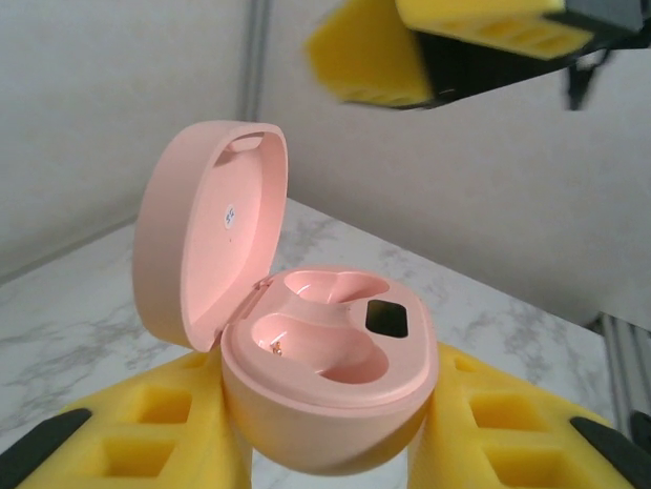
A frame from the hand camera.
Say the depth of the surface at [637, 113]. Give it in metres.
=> 0.548 metres
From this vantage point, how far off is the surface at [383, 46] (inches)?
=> 6.3 inches
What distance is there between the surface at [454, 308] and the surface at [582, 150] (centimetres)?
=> 29.8 centimetres
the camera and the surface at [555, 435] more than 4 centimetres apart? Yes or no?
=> yes
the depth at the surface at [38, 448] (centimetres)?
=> 5.1 centimetres
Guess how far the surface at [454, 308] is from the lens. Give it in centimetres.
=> 60.9 centimetres
